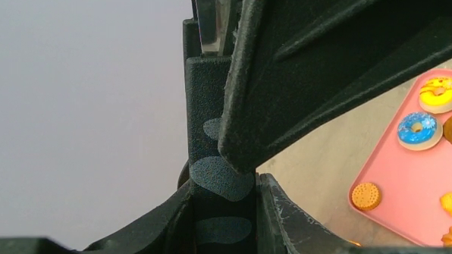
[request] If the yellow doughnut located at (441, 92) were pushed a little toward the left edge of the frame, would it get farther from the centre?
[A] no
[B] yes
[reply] [A]
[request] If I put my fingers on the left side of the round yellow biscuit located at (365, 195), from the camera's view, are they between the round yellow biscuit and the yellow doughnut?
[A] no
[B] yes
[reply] [A]
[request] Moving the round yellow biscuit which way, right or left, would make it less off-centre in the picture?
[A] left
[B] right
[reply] [A]
